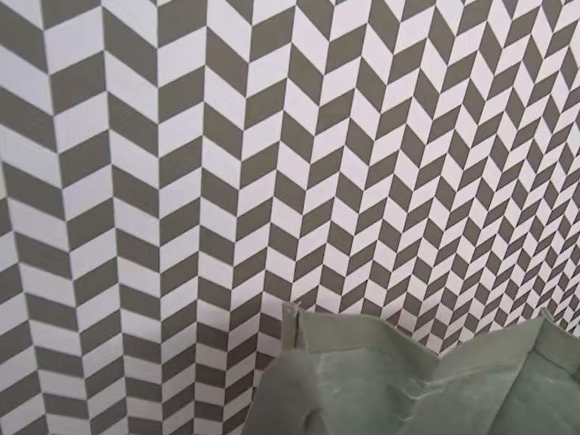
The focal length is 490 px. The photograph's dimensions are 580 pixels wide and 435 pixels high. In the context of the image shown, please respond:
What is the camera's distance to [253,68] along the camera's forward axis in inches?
13.45

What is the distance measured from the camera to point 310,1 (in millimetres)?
333

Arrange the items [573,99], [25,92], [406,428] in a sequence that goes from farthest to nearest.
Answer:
[573,99] → [406,428] → [25,92]

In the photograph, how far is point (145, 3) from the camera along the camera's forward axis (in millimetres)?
304

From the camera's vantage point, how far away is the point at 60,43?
0.301 meters

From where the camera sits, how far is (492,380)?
1.204ft

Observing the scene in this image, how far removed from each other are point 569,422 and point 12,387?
41.1 centimetres

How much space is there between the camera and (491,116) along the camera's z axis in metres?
0.436

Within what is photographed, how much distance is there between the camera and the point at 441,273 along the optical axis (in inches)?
20.31

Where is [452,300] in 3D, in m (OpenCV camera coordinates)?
(0.193, 0.092, 0.548)

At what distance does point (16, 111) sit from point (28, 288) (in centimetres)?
11.0

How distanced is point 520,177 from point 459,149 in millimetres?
102

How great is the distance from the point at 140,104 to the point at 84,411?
0.239 m

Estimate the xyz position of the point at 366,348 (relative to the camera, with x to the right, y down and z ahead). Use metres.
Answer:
(0.061, 0.095, 0.366)

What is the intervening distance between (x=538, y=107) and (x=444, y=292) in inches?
8.25

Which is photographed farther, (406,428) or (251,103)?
(406,428)

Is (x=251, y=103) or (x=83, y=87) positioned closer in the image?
(x=83, y=87)

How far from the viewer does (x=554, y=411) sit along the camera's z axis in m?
0.346

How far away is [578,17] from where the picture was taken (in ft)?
1.357

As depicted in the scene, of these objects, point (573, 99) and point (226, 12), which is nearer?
point (226, 12)

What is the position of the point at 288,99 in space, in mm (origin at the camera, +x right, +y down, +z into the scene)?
(4, -75, 361)

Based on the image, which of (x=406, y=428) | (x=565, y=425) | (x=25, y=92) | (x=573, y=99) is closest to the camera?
(x=25, y=92)

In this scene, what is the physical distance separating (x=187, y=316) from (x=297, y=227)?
11.1cm
